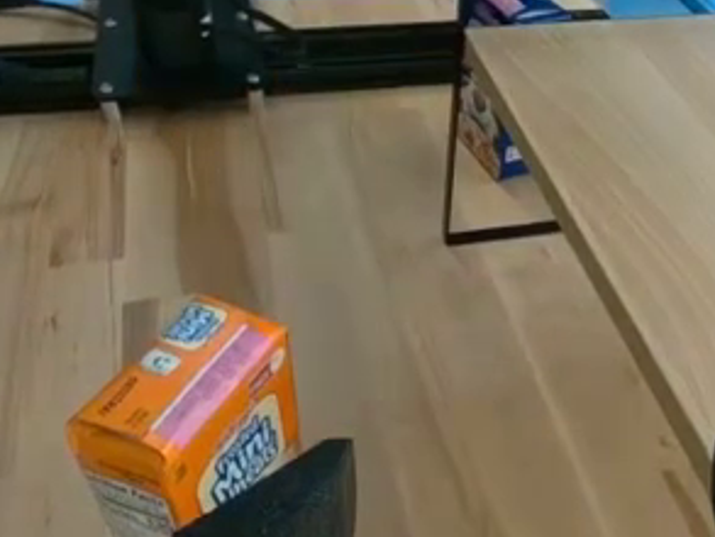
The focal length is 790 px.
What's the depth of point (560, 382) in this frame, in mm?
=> Roughly 437 mm.
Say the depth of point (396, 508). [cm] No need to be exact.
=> Roughly 38 cm.
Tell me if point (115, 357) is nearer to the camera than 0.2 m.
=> No.
